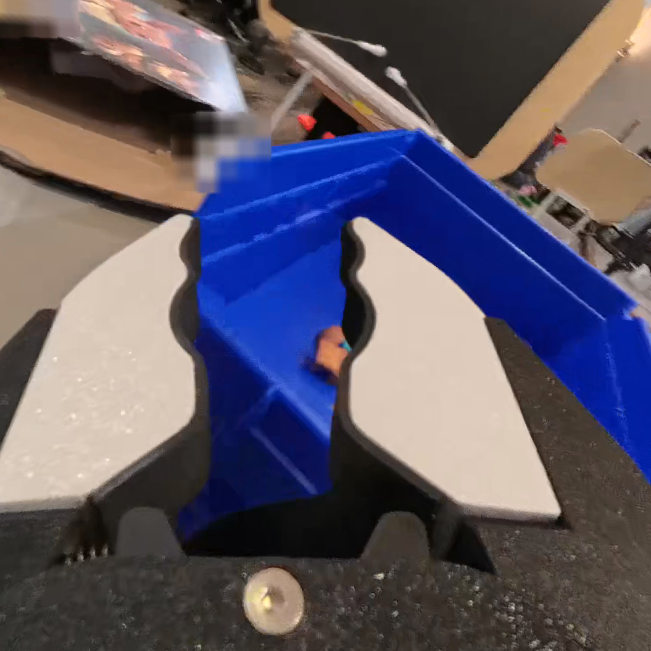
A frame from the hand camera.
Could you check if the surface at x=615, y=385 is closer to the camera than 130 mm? No
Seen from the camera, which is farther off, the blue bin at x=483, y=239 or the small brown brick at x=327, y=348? Ranking the blue bin at x=483, y=239 and the small brown brick at x=327, y=348 by depth, the farther comes out as the blue bin.
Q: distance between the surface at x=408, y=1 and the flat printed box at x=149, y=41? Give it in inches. The vector from the surface at x=408, y=1 to the flat printed box at x=149, y=41 has a length of 10.7 in.
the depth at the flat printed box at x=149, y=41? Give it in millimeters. In camera coordinates, the flat printed box at x=149, y=41 has a depth of 470 mm.
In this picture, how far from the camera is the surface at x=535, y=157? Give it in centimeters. From the viewpoint of this photo, the surface at x=535, y=157 is 231.2 cm away.
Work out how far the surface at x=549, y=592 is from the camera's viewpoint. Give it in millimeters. The z-distance from the camera to the surface at x=549, y=592 is 63 mm.
